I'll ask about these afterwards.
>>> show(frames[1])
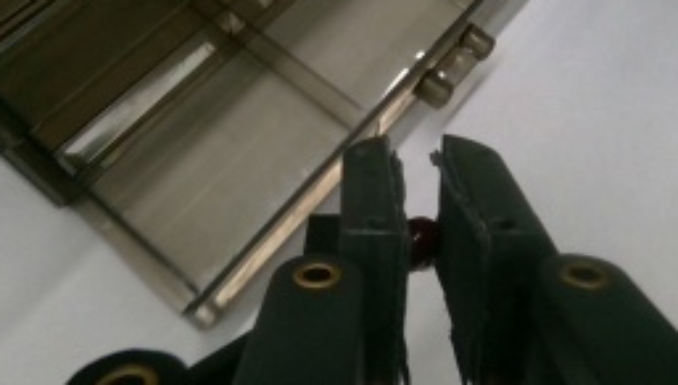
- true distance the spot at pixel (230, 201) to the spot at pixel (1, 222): 0.071 m
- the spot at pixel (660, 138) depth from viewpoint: 0.199 m
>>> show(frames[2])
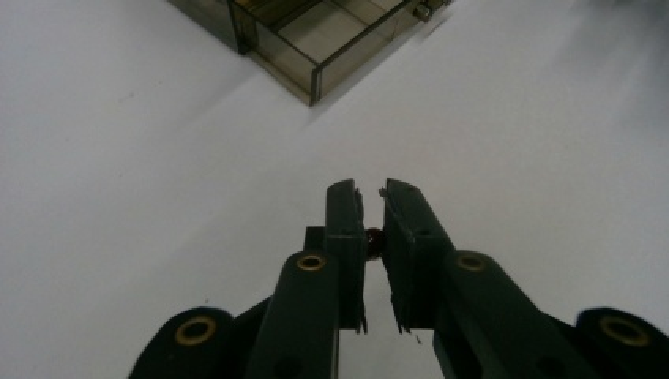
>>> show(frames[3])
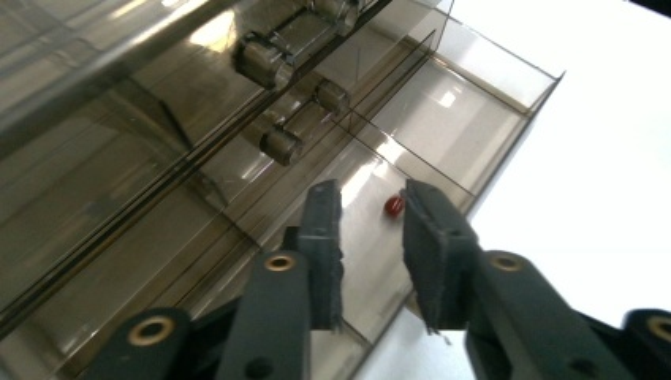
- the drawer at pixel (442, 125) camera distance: 0.177 m
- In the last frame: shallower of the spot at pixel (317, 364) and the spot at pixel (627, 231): the spot at pixel (317, 364)
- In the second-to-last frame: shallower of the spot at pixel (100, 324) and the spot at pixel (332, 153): the spot at pixel (100, 324)
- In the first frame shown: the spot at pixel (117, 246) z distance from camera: 0.179 m
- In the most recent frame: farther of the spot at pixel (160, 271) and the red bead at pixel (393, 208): the red bead at pixel (393, 208)
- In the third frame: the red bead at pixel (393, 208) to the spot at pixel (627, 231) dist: 0.109 m
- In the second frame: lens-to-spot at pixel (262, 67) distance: 0.216 m
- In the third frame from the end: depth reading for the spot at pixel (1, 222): 0.182 m
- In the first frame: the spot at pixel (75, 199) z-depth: 0.183 m
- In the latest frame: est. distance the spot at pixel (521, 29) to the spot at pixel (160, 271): 0.238 m
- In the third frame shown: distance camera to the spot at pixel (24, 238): 0.061 m
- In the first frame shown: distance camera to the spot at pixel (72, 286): 0.175 m
